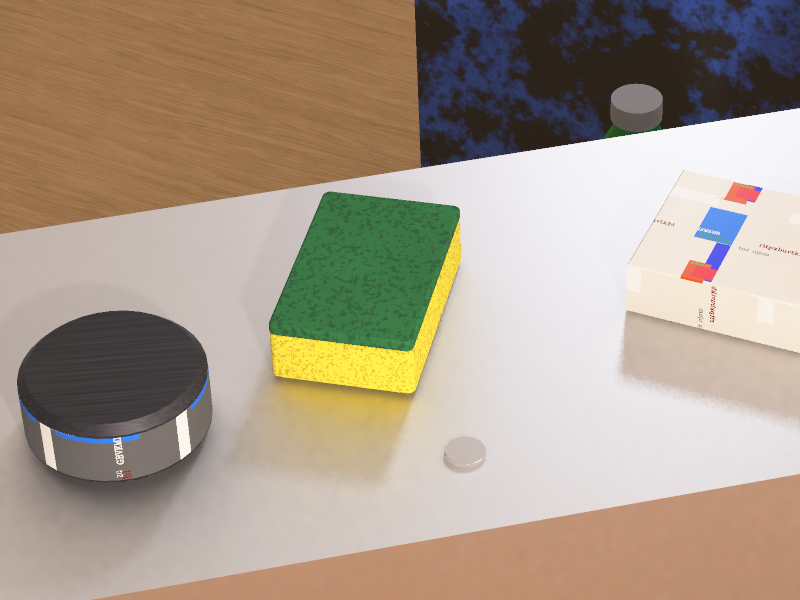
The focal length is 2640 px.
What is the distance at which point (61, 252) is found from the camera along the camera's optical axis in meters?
1.296

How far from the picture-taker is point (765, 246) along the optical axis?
123.4 cm

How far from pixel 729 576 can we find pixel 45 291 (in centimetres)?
35.4

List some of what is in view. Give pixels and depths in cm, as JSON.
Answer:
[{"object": "coin", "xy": [465, 452], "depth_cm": 117.1}]

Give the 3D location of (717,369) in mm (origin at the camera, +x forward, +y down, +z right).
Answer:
(1211, 32, 145)

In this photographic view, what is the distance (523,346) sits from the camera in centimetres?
122.9

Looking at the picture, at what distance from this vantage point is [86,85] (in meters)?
3.319

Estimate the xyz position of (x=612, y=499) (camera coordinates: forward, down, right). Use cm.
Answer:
(114.8, 8.7, 9.2)

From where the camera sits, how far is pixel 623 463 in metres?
1.165

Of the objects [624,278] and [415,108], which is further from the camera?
[415,108]

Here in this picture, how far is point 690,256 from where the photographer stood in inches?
48.44

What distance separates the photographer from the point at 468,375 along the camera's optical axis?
1214mm

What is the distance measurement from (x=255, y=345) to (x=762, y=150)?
0.289 metres

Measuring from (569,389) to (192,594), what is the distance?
203 millimetres

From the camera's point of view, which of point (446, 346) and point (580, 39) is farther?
point (580, 39)

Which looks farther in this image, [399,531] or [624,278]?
[624,278]

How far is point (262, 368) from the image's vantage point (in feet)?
4.013

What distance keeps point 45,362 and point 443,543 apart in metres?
0.197
